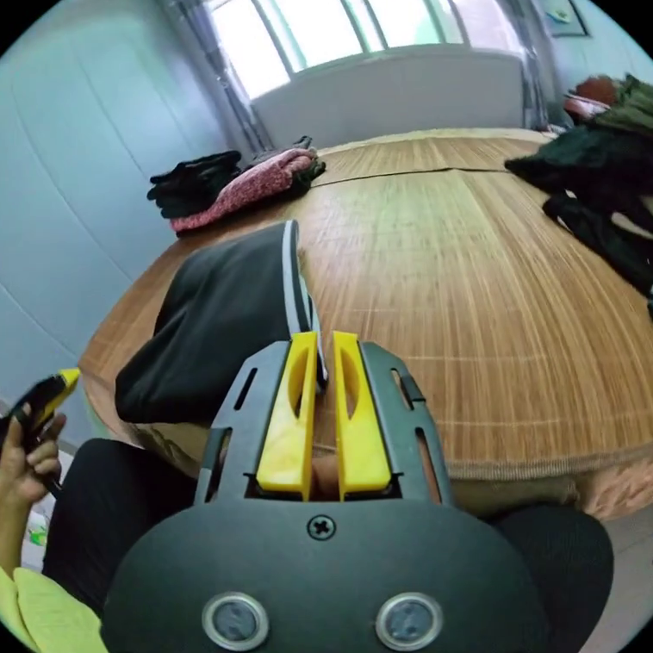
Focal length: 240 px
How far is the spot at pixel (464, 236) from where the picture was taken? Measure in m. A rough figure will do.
Somewhere near 0.41 metres.

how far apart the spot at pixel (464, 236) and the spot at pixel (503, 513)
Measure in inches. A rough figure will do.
About 18 inches apart.

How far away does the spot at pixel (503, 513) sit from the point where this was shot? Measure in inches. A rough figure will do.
Roughly 6 inches.

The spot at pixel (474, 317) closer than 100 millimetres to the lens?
Nope

